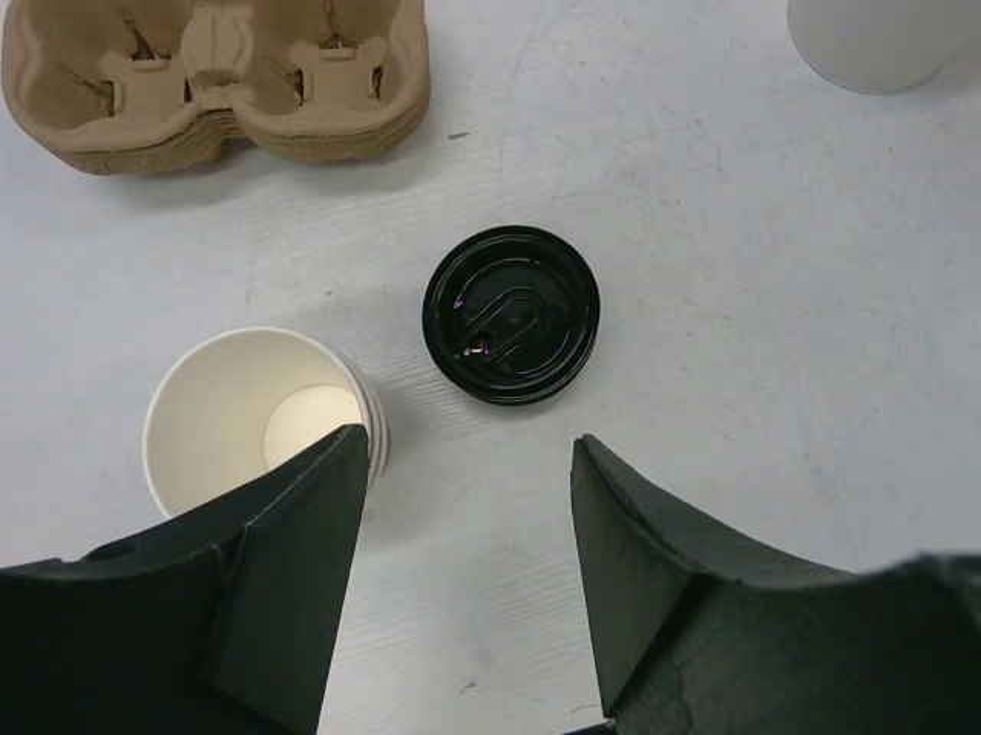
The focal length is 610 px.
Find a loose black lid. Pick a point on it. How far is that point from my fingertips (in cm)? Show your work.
Where the fingertips would meet: at (466, 443), depth ≈ 14.9 cm
Loose black lid: at (509, 314), depth ≈ 31.4 cm
Ahead = object depth − fingertip depth = 31.4 − 14.9 = 16.5 cm
Right of the fingertips ≈ 1.7 cm
Down from the fingertips ≈ -4.8 cm
Distance = √(ahead² + right² + down²) = √(16.5² + 1.7² + (-4.8)²) = 17.3 cm
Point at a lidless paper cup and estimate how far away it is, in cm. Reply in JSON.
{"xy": [253, 421], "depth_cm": 29.7}
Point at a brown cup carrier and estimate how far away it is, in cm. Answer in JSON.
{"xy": [216, 78], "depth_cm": 30.4}
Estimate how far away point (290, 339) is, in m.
0.234
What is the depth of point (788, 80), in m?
0.367
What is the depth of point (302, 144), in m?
0.307
